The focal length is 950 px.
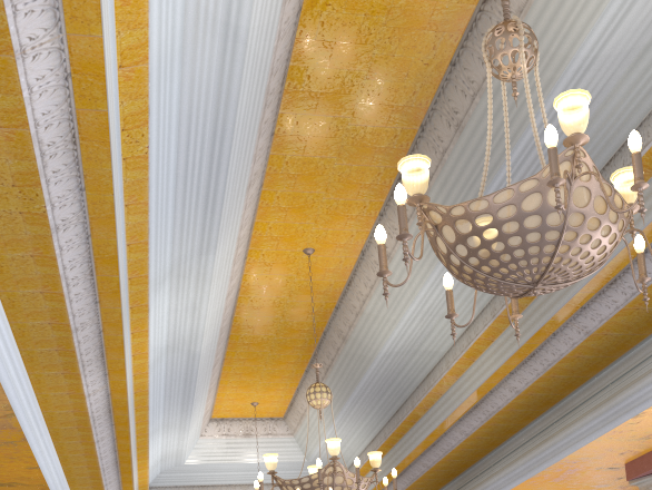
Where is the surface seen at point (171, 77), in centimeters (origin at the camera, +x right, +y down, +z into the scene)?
(-70, -72, 489)

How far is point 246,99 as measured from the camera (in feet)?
17.5

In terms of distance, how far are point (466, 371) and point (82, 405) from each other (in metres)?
3.10

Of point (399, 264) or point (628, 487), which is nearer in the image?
point (399, 264)

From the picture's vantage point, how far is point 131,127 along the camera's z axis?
15.4ft

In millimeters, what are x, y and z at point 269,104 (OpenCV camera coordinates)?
(-307, -738, 5884)

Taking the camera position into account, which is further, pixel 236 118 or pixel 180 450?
pixel 180 450

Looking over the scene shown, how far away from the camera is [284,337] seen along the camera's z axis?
31.1 ft

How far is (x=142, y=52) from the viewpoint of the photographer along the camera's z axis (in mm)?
4276

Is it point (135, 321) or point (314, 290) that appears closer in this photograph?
point (135, 321)

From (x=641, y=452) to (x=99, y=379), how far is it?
4258 mm

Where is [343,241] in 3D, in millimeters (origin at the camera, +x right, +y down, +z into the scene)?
(134, -19, 7722)

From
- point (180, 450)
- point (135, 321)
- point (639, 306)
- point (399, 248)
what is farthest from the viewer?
point (180, 450)

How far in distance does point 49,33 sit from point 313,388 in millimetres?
4000

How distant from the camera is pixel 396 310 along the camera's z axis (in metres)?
7.88

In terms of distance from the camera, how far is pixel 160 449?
10.9 m

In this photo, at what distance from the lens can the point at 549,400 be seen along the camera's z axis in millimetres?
7941

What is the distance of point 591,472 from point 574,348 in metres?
1.85

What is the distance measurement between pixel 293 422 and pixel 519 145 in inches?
262

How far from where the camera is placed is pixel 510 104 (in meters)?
5.59

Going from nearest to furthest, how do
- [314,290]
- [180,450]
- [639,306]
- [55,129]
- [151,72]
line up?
[55,129]
[151,72]
[639,306]
[314,290]
[180,450]

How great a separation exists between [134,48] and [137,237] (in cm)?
158

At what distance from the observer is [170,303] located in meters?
7.26
